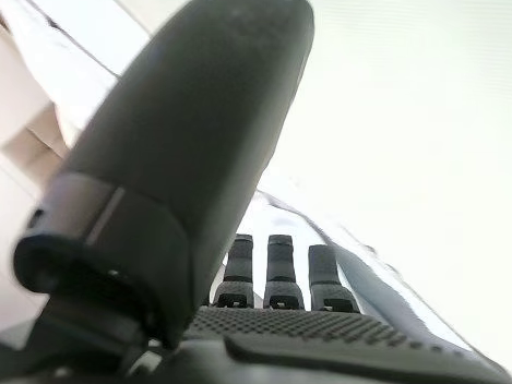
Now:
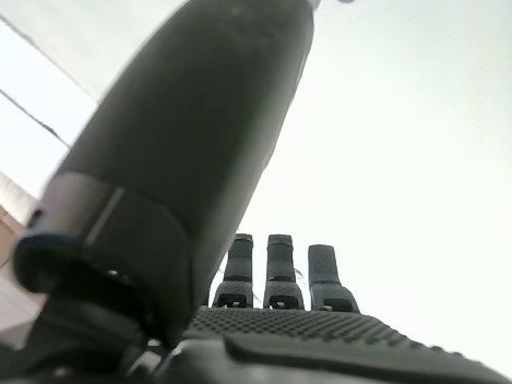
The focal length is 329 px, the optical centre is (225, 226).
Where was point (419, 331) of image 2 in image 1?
[502, 331]
